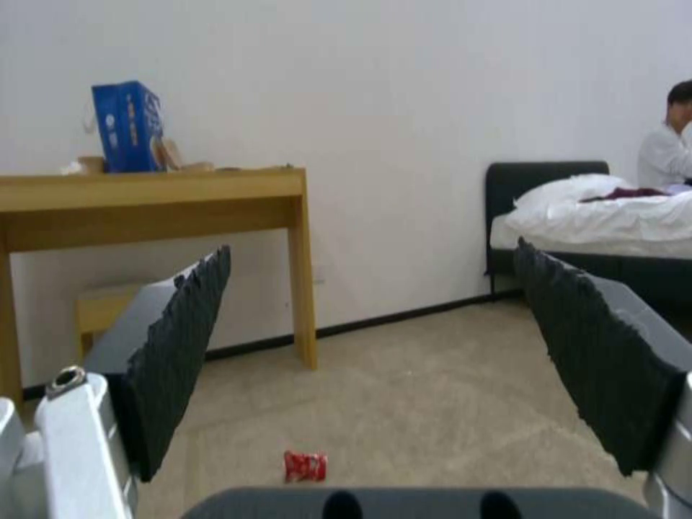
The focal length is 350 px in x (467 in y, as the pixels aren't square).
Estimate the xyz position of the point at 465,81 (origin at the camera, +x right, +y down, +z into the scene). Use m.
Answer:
(0.909, -1.022, 2.724)

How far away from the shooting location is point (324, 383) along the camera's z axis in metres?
1.69

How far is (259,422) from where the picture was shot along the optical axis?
1.39 metres

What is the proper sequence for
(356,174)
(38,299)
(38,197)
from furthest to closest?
(356,174)
(38,299)
(38,197)

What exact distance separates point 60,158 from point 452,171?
2475 mm

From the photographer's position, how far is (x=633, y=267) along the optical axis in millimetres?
1855

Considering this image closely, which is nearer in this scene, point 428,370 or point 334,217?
point 428,370

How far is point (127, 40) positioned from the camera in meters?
1.89

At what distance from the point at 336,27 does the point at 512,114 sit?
1.58 m

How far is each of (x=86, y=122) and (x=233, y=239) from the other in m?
0.88

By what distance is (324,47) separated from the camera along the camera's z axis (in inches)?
90.15

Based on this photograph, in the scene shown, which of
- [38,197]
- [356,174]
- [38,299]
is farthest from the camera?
[356,174]

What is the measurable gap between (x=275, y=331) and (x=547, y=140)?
262.1 centimetres

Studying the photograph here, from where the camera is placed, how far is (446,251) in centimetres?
269.1

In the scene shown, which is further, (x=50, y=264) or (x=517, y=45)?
(x=517, y=45)

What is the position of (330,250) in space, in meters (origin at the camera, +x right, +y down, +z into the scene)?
(-0.116, -0.033, 2.357)

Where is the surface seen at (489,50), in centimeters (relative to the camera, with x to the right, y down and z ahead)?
(112.6, -123.8, 280.2)

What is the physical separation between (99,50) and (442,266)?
2.37 metres

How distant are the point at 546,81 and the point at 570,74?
0.31m

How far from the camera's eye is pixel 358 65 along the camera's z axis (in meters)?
2.38

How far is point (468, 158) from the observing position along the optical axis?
275.9 cm

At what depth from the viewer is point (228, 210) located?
2017 mm

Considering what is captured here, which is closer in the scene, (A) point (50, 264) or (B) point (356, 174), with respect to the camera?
(A) point (50, 264)
